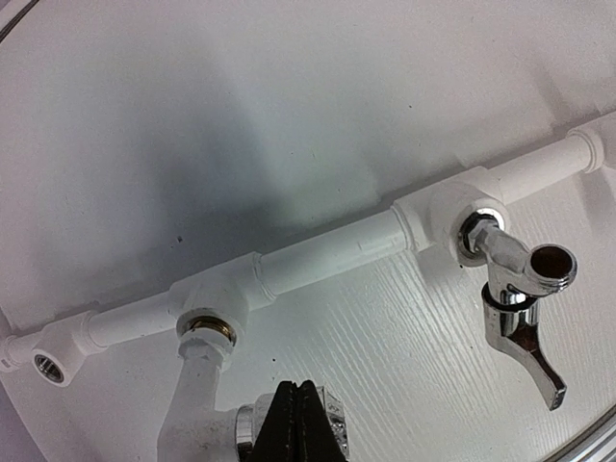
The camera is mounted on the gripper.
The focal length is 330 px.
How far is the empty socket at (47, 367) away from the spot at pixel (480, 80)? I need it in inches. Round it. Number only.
15

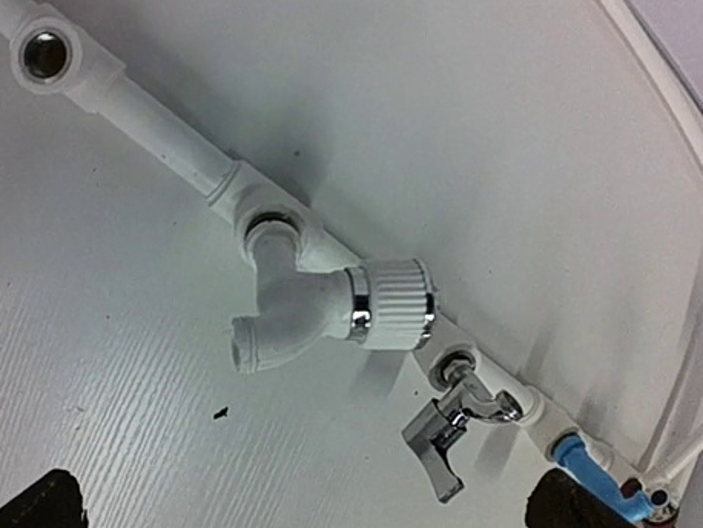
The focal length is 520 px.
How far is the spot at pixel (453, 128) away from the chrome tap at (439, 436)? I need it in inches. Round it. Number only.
9

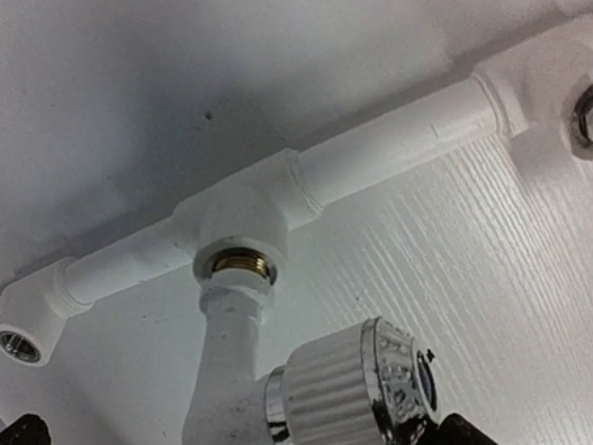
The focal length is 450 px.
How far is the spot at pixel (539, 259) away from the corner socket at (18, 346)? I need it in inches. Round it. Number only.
11

